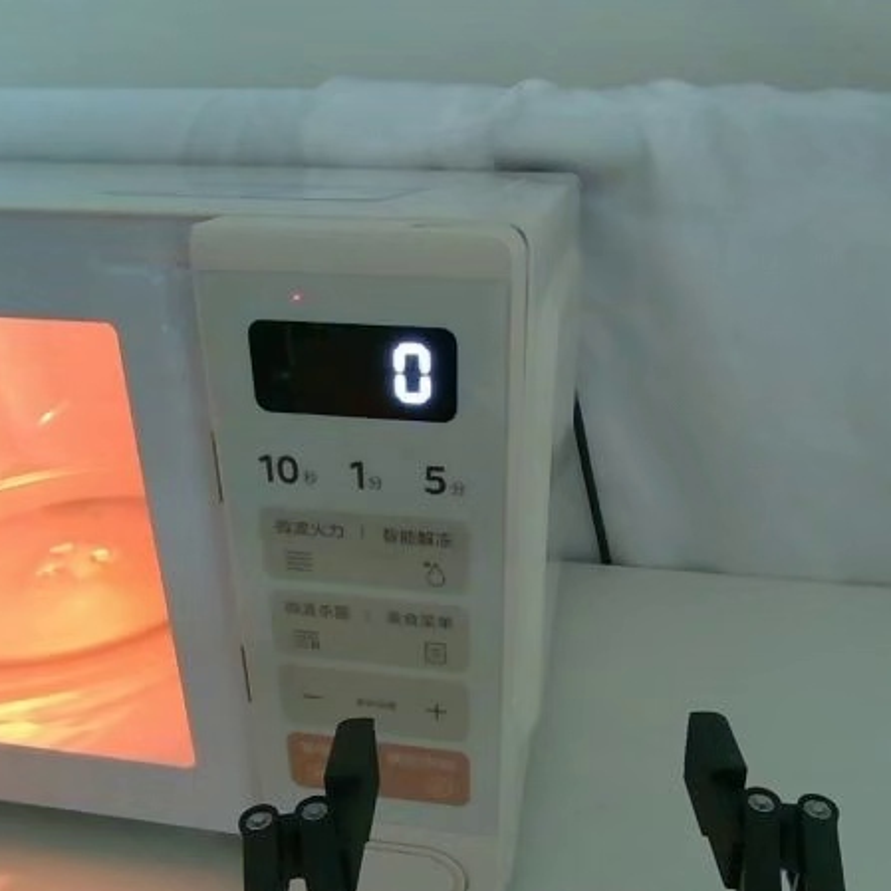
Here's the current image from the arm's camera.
Tell me the distance between the button @ (x=425, y=874) and the display @ (x=358, y=370).
A) 25.8 cm
B) 17.3 cm

B

Does the display surpass 5 cm in width?
A) Yes
B) No

B

Looking at this photo, what's the depth of the button?
A) 66.5 cm
B) 26.0 cm
C) 41.5 cm
D) 106.4 cm

B

Whats the length of the display
A) 9.5 cm
B) 17.6 cm
C) 2.8 cm
D) 5.2 cm

D

